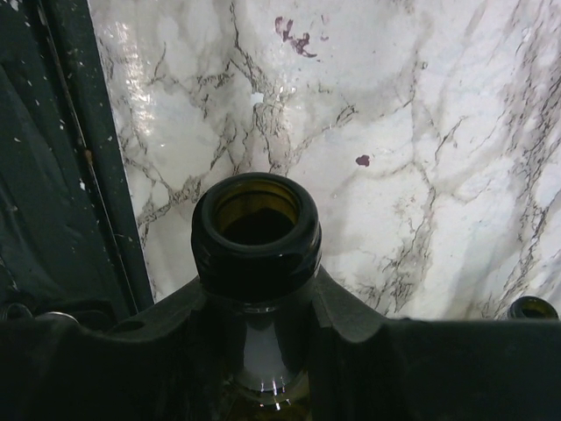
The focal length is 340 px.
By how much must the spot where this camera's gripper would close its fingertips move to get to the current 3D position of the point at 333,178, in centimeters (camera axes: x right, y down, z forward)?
(3.7, -4.1, 6.6)

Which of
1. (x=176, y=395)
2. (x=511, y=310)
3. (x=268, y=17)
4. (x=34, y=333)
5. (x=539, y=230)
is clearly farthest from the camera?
(x=539, y=230)

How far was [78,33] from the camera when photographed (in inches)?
5.93

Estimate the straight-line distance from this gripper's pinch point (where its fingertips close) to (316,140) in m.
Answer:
0.082

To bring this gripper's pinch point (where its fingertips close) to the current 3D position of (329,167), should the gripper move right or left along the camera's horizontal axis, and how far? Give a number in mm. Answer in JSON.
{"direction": "right", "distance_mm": 34}

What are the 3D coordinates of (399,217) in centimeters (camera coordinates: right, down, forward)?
(8.2, 0.3, 24.4)

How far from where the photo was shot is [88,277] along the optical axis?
0.760 ft

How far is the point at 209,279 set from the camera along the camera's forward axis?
0.096m

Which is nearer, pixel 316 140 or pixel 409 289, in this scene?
pixel 316 140

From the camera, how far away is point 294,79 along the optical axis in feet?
0.575

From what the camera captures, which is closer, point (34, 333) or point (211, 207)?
point (34, 333)

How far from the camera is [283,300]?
0.318 feet

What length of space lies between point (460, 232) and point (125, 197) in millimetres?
240

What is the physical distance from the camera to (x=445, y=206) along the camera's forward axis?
0.805 ft

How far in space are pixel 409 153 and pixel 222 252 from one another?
0.533ft

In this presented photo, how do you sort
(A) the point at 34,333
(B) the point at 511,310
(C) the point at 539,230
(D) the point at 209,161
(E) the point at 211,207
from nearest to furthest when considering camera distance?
(A) the point at 34,333 < (E) the point at 211,207 < (D) the point at 209,161 < (B) the point at 511,310 < (C) the point at 539,230

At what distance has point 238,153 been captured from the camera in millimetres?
194

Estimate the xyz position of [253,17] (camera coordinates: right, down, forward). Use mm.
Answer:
(-14, -89, 156)

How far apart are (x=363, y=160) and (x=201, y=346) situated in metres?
0.164

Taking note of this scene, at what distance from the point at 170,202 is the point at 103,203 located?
0.039 meters

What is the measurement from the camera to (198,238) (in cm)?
9.4

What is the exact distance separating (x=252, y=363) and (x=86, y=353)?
8.5cm

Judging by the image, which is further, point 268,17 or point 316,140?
point 316,140

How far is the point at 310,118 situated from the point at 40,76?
5.15 inches

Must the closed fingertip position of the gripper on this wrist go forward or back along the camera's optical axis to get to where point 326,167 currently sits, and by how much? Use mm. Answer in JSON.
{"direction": "forward", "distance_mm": 61}

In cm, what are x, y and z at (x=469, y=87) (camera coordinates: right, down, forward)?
(10.6, -7.1, 19.3)

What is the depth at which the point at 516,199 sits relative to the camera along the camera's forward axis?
25.3 cm
